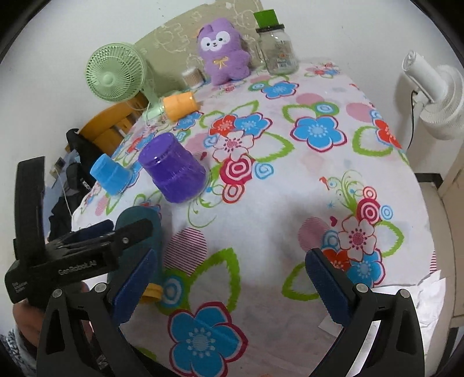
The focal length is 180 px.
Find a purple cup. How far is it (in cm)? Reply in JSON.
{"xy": [174, 170], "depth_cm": 19.8}
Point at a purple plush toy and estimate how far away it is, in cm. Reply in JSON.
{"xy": [219, 55], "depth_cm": 38.0}
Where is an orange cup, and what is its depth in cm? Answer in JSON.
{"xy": [181, 105], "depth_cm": 36.7}
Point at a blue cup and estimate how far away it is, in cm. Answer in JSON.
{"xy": [113, 177], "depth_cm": 29.9}
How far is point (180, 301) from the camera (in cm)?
16.2
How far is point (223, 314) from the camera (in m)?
0.141
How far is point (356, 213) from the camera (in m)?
0.145
